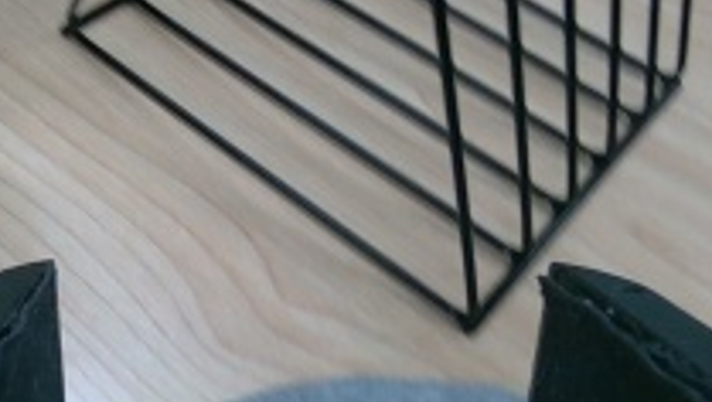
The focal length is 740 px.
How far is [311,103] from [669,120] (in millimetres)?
141

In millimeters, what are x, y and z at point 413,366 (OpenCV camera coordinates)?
(16, 49, 223)

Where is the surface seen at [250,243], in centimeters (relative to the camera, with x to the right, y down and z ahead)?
(-3.5, 1.4, 23.8)

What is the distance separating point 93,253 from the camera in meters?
0.223

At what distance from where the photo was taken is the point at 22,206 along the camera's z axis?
22.9cm

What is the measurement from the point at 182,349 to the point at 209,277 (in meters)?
0.026

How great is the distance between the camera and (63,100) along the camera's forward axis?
26.1 cm

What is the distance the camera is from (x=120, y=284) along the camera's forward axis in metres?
0.219

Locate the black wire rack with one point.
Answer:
(417, 73)

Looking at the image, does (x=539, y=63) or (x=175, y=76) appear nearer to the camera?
(x=175, y=76)

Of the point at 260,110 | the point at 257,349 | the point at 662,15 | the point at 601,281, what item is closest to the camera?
the point at 601,281

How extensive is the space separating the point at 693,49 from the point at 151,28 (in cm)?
22.9

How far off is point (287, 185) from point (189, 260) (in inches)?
1.75

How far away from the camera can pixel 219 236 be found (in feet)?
0.778

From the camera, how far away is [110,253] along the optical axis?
224 mm

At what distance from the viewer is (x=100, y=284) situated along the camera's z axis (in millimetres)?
217

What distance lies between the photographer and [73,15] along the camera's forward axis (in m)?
0.287

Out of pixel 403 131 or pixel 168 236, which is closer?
pixel 168 236
